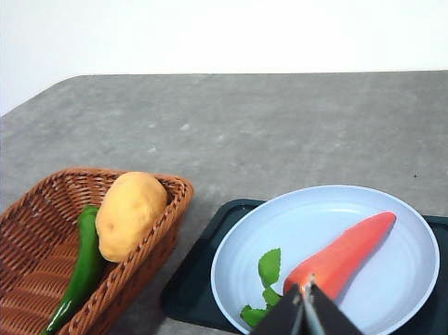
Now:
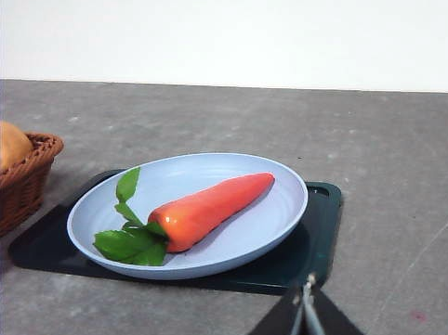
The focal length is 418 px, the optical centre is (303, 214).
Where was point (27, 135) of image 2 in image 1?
[159, 180]
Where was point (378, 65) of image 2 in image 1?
out of view
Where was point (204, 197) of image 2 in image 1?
[333, 255]
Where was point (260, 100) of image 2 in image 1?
[363, 92]
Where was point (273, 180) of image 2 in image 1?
[395, 219]
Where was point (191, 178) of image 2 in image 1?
[310, 215]
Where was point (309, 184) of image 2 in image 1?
[431, 219]
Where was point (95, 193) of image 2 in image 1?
[228, 241]
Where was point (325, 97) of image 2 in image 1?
[435, 83]
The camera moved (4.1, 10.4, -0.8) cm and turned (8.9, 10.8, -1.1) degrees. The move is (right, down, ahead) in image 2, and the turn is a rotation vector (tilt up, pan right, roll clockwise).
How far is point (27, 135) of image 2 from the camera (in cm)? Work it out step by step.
In image 1: (159, 180)
Lens distortion: small
With the camera's turn undone = (159, 180) rotated by (-8.9, -10.8, 1.1) degrees = (64, 241)
Disparity in y = 241 - 135 = 106 px
Pixels from centre = 241 - 214 = 27 px
Depth = (focal length * move down - pixels from centre * move ahead) / disparity = (418 * 10.4 - 27 * (-0.8)) / 106 = (4347.2 - (-21.6)) / 106 = 4368.8 / 106 = 41.2 cm
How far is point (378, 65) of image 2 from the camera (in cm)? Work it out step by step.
In image 1: out of view, so can't triangulate
Estimated depth ≈ 72.2 cm
